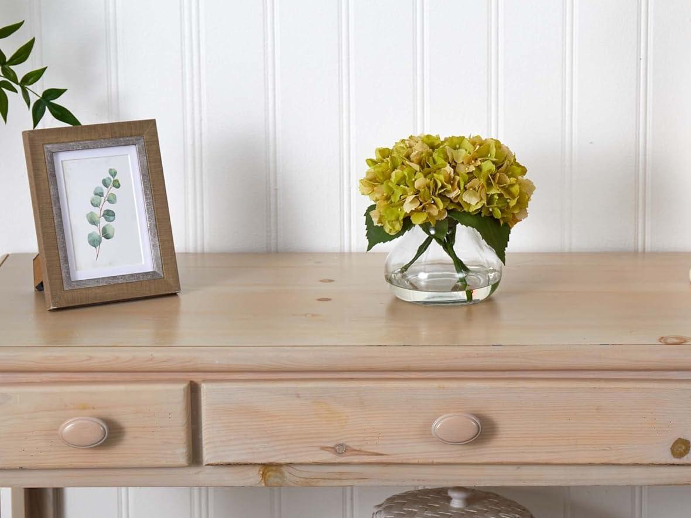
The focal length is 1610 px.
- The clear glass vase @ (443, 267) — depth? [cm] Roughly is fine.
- 188 cm
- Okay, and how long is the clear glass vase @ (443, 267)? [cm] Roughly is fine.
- 13 cm
